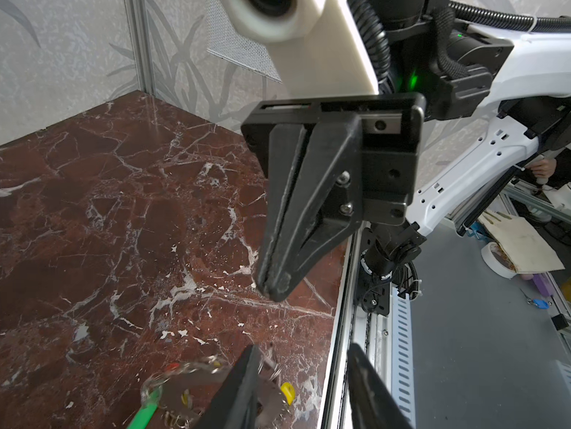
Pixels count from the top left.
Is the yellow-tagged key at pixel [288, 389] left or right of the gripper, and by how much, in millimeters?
18 mm to the left, approximately.
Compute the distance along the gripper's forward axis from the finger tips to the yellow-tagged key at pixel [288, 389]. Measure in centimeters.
14.4 cm in the pointing direction.
